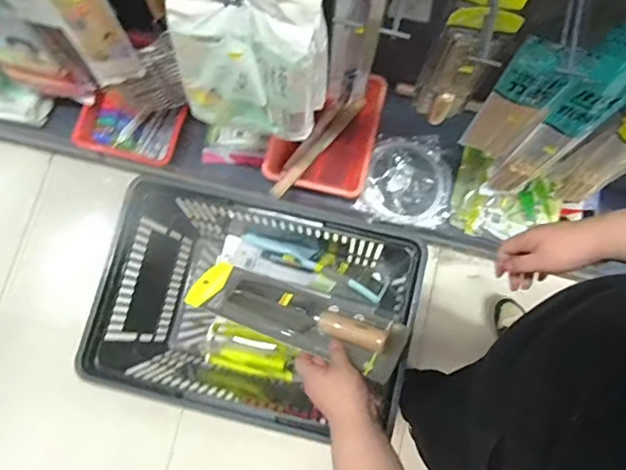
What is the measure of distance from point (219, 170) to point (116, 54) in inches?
18.30

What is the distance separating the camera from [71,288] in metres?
1.59

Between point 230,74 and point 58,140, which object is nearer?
point 230,74

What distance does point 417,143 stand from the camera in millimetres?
1324

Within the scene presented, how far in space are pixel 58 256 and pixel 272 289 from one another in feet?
3.87

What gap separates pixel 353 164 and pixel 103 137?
2.148ft

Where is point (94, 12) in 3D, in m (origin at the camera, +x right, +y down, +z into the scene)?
(-0.362, -0.368, 0.835)

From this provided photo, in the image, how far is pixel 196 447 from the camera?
1461mm

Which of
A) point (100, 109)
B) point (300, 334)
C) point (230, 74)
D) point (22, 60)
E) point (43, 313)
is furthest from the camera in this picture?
point (43, 313)

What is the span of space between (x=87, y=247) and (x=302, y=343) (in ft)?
4.16

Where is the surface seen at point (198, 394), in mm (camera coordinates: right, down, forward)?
(-168, 235, 744)

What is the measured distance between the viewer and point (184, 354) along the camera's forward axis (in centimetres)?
93.8

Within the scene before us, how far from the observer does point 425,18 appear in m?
1.03

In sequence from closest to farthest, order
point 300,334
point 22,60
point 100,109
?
point 300,334 < point 22,60 < point 100,109

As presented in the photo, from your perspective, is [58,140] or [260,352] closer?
[260,352]

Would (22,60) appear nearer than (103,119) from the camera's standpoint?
Yes

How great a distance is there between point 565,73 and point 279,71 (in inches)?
16.26

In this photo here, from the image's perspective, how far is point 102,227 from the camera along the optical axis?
177.9 cm

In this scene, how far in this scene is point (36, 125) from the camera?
1346mm

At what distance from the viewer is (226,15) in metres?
0.71

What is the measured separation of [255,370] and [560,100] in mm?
658

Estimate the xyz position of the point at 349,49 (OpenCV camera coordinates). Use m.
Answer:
(0.062, -0.319, 0.866)

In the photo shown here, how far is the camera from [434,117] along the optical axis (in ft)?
3.09
